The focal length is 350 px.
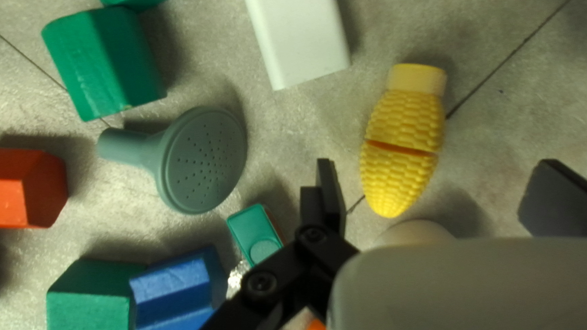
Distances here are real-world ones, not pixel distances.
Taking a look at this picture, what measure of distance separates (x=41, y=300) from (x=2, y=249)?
0.038 m

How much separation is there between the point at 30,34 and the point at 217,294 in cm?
16.0

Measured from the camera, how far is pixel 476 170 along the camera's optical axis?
207mm

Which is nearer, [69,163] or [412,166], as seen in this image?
[412,166]

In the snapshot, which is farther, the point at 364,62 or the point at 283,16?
the point at 364,62

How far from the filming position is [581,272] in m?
0.074

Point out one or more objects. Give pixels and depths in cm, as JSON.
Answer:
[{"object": "red block", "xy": [20, 189], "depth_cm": 15.1}, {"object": "faceted green block", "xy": [104, 62], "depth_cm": 13.9}, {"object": "smooth white block", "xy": [298, 33], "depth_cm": 15.5}, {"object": "blue block", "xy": [179, 292], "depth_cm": 17.8}, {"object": "ribbed yellow corn", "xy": [402, 140], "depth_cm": 16.1}]

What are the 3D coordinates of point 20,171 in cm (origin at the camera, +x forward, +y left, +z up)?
(15.4, 12.3, -0.3)

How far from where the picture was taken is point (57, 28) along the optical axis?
13.6cm

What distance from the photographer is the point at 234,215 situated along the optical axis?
176 millimetres

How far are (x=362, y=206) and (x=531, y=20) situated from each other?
0.136m

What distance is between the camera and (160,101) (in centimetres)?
18.1

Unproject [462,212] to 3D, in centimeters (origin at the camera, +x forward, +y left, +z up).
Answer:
(21.4, -10.4, -2.9)

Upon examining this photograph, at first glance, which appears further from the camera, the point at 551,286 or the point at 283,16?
the point at 283,16

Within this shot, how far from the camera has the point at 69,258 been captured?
0.200 meters

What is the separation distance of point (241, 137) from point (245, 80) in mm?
31

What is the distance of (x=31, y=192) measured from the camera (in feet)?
0.516

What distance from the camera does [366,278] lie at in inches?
2.95
